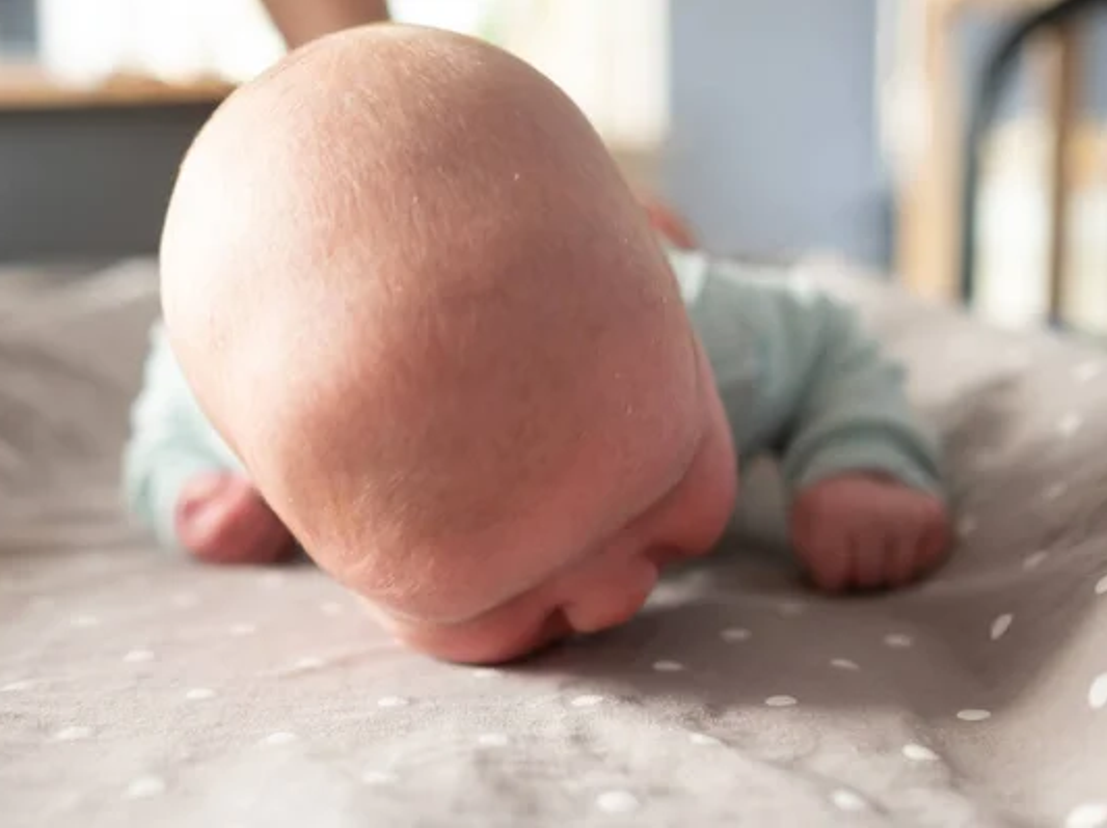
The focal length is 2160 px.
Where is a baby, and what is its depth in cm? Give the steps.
Location: (489, 362)
Edges: (165, 243), (943, 530)
Span in pixels = √((943 - 165)² + (530 - 243)²) = 829 px
Real span ≈ 18.4 cm
Distance = focal length × real span / span in pixels = 2160 × 18.4 / 829 = 47.9 cm
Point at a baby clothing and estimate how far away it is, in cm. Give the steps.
Location: (746, 349)
Edges: (129, 443), (902, 374)
Span in pixels = √((902 - 129)² + (443 - 374)²) = 776 px
Real span ≈ 22.9 cm
Distance = focal length × real span / span in pixels = 2160 × 22.9 / 776 = 63.7 cm
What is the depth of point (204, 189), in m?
0.49
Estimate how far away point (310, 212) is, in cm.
46.8
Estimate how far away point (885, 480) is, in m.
0.60
